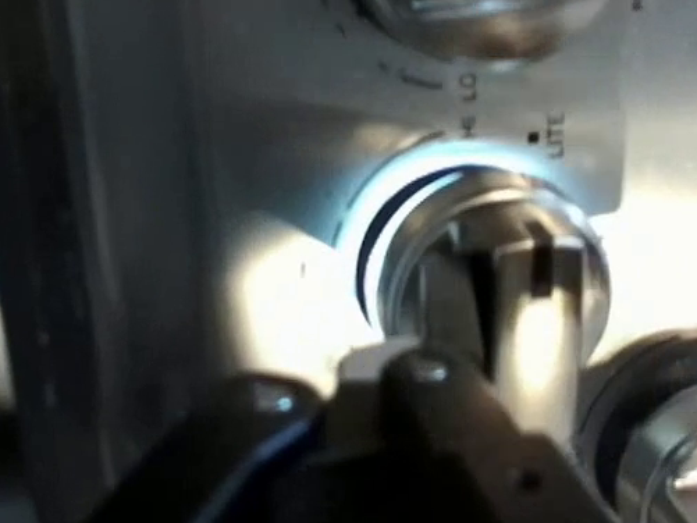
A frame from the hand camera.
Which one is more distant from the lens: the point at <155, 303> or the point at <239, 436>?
The point at <155, 303>
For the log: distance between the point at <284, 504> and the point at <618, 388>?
About 0.112 m
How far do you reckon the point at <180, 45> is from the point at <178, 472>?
About 0.093 m
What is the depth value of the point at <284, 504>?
About 0.116 m
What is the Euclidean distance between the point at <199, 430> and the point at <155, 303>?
About 0.098 m
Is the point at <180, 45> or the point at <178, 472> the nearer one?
The point at <178, 472>
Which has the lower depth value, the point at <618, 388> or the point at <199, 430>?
The point at <199, 430>
